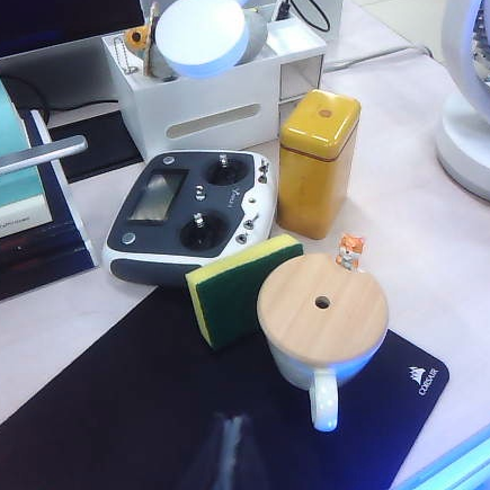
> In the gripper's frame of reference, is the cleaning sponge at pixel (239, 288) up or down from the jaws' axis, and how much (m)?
Down 0.187 m
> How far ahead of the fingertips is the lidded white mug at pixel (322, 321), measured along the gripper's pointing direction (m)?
0.243 m
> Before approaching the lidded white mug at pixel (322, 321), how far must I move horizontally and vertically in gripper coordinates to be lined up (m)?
Right 0.039 m, down 0.180 m
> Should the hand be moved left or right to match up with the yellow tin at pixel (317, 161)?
Right
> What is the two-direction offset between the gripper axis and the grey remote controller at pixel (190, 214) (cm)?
Left 8.4 cm, down 16.1 cm
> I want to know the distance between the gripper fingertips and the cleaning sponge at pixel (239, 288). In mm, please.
350 mm
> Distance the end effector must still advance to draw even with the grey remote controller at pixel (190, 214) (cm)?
38.1 cm
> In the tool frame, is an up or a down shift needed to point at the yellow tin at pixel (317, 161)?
Down
